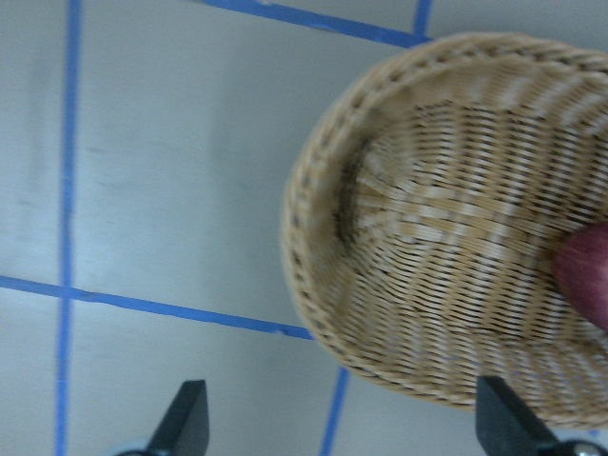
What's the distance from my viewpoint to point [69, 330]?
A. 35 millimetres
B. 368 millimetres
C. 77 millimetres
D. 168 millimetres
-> B.
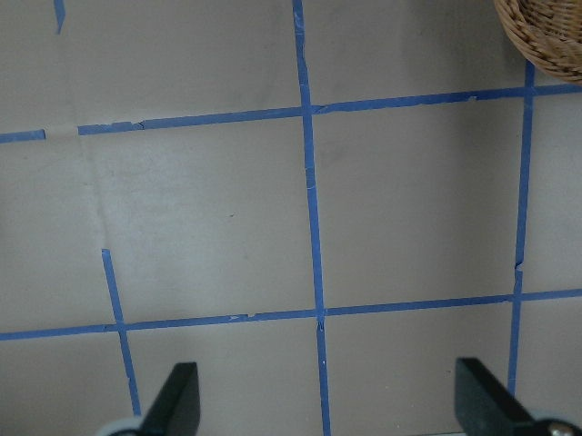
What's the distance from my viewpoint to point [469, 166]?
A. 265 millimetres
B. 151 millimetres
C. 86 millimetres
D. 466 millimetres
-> D.
